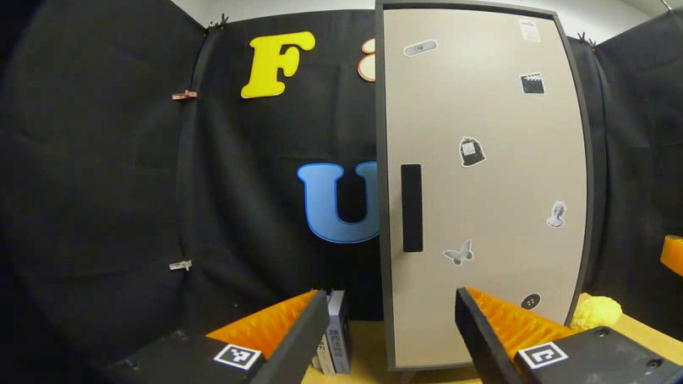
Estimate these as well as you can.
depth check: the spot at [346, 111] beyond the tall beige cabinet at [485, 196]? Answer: Yep.
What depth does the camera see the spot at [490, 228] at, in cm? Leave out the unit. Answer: 38.3
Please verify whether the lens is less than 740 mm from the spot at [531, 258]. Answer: Yep.
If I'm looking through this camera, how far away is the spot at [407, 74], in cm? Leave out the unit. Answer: 39.6
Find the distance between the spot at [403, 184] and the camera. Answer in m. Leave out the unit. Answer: 0.407
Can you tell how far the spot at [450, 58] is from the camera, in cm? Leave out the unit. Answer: 37.7
